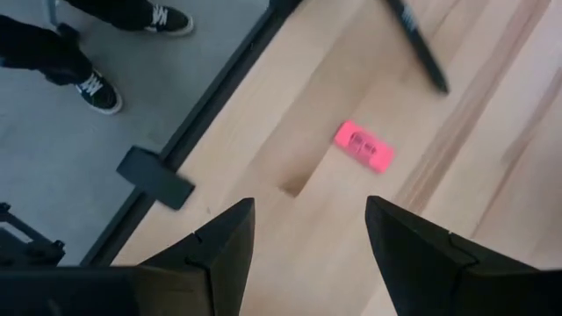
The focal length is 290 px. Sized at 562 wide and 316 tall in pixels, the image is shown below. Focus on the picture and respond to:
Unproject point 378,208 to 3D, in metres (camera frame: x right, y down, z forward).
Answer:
(0.032, 0.016, 0.093)

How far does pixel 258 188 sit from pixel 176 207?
6.6cm

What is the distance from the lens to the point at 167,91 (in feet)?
3.502

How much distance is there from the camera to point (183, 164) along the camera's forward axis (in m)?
0.230

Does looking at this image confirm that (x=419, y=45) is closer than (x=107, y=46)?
Yes

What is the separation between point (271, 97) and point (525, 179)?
22.6 centimetres

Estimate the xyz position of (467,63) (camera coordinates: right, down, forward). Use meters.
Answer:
(0.162, -0.084, 0.246)

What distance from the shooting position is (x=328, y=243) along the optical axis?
0.749ft

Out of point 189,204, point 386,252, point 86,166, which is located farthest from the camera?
point 86,166

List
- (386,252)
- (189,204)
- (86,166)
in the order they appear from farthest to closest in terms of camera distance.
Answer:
(86,166) → (189,204) → (386,252)

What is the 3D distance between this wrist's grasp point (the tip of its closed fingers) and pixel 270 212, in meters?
0.124

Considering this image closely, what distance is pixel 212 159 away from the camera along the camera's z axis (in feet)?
0.757

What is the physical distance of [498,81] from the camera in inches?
9.68

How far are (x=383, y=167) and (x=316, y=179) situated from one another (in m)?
0.056

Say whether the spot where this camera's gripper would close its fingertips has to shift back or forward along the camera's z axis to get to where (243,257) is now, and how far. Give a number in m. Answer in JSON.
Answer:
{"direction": "back", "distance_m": 0.024}

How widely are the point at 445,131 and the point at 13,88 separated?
4.598ft

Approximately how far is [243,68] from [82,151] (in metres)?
1.058

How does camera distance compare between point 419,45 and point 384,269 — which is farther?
point 419,45

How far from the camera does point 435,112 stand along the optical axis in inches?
9.50

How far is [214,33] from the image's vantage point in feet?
3.582

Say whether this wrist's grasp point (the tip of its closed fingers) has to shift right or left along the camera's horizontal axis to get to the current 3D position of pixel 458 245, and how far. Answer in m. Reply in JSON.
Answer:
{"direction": "right", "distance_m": 0.031}

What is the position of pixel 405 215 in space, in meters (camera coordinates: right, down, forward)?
(0.037, 0.017, 0.086)

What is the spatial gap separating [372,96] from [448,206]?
0.366ft

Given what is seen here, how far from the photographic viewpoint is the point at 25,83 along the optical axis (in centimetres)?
104.1

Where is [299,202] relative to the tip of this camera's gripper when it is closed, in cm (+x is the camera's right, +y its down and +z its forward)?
(0.4, 1.6, 12.1)

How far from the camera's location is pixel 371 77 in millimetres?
242

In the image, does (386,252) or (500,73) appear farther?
(500,73)
